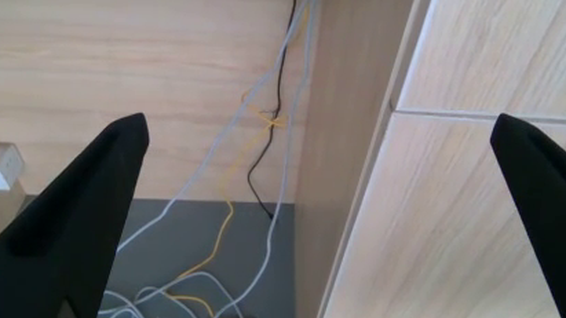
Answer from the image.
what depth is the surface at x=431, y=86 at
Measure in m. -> 0.363 m
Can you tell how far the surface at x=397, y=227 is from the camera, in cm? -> 52.7 cm
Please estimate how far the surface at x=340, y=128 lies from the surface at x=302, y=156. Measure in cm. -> 47.4 cm
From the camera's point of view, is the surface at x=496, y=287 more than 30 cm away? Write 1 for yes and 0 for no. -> 1
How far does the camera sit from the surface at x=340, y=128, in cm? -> 57.4 cm
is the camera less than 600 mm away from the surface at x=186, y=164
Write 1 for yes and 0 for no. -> 0
